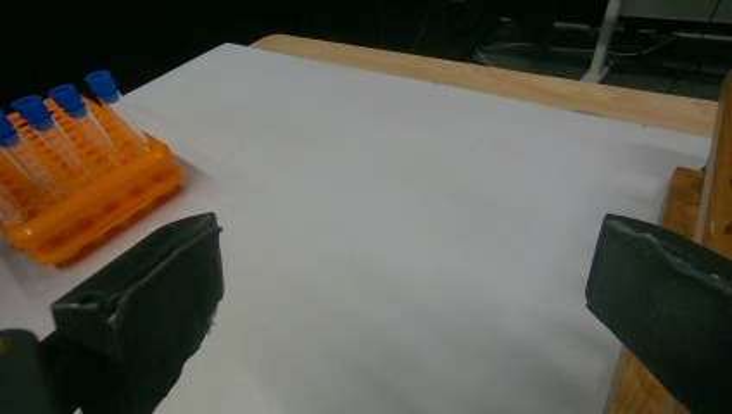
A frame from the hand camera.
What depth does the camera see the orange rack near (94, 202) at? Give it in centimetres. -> About 28.4 centimeters
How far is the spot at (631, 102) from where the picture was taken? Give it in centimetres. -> About 37.6 centimeters
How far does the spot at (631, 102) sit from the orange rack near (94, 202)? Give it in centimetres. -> About 49.4 centimeters
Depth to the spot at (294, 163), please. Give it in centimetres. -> About 35.4 centimeters
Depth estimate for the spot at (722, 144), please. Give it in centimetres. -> About 16.8 centimeters
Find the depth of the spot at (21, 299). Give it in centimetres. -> About 28.0 centimeters
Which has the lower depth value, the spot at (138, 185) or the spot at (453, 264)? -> The spot at (453, 264)
